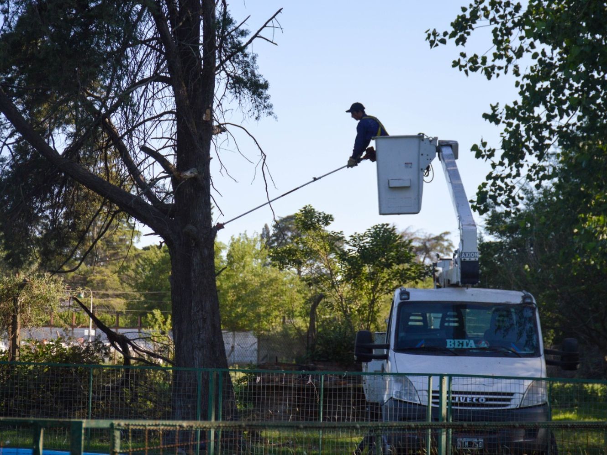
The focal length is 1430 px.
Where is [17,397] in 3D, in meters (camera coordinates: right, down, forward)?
(-4.47, 2.65, 22.27)

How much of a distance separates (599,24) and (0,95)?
10.0 m

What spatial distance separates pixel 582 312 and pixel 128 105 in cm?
1932

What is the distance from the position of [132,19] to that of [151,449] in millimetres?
11558

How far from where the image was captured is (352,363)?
123 feet

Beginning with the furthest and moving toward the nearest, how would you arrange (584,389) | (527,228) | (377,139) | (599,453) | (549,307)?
(549,307)
(527,228)
(377,139)
(584,389)
(599,453)

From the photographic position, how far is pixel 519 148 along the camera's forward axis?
2879cm

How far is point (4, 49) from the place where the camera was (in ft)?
73.8

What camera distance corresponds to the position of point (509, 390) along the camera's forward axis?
58.4 ft

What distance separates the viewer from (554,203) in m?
32.1

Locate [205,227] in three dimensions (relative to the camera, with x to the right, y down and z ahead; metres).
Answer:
(-1.67, 0.00, 24.27)

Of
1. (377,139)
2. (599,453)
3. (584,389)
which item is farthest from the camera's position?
(377,139)

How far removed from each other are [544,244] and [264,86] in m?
18.0

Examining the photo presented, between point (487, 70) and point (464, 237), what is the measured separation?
1062 cm

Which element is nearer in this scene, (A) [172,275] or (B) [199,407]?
(B) [199,407]

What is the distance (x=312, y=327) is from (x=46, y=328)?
20202 millimetres

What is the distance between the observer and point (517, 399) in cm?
1784

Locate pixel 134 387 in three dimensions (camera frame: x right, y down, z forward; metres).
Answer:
(-2.52, 2.38, 21.26)

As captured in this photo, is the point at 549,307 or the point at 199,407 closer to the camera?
the point at 199,407

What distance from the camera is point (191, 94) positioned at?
25.0 m

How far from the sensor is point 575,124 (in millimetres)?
27735

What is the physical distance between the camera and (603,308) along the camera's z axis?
37.2 metres

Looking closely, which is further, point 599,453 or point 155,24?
point 155,24
